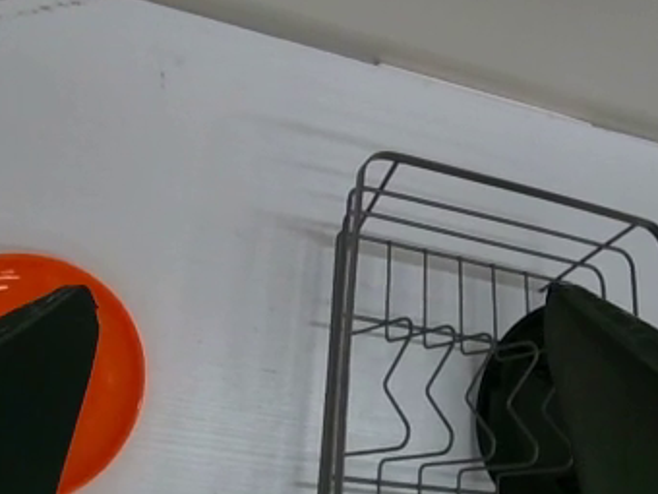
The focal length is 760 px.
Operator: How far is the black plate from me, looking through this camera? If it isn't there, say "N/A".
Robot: Around 54.7 cm.
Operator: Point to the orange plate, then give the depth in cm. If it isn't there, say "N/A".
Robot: (117, 370), 48.4 cm
